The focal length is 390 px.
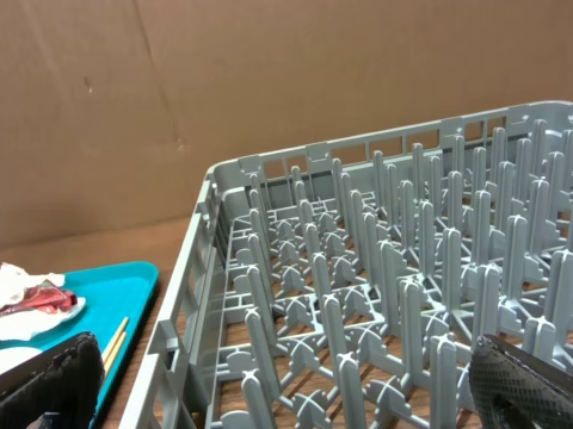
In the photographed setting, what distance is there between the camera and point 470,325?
306 mm

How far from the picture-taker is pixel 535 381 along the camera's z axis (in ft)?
0.23

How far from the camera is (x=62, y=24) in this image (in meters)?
0.51

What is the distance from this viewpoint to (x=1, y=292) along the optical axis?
453 millimetres

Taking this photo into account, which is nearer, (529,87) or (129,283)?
(129,283)

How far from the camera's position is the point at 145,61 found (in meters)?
0.54

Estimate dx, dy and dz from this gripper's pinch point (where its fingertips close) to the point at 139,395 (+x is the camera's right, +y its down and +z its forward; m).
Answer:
(-0.074, 0.058, 0.101)

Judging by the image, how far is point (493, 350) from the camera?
0.282 ft

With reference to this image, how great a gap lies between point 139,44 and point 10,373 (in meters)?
0.55

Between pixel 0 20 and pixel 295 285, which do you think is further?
pixel 0 20

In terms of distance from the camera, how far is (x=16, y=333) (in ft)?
1.30

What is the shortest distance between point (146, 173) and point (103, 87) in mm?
138

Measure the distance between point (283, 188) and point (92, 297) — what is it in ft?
0.91

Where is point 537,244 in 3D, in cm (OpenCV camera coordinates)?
(23.9, 2.9, 36.7)

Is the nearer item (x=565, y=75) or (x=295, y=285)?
(x=295, y=285)

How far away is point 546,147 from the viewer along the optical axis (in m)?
0.49

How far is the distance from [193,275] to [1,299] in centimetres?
27.1

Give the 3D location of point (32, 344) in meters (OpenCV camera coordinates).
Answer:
(-0.262, 0.135, 0.396)

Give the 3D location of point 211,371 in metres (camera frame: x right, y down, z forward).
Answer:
(-0.058, 0.122, 0.301)

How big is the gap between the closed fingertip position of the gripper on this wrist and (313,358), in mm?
221

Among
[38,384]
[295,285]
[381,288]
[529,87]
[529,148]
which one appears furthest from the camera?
[529,87]

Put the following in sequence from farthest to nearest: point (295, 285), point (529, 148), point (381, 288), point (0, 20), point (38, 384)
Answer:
point (0, 20), point (529, 148), point (295, 285), point (381, 288), point (38, 384)

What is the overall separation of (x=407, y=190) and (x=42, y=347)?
1.336 ft

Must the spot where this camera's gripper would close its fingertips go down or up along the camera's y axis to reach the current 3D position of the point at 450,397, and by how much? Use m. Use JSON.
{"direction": "down", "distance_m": 0.067}

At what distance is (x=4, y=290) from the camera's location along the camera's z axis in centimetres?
46.0

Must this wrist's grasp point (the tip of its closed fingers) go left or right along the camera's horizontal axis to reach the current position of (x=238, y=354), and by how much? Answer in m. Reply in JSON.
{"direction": "left", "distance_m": 0.037}

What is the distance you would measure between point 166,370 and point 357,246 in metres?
0.24
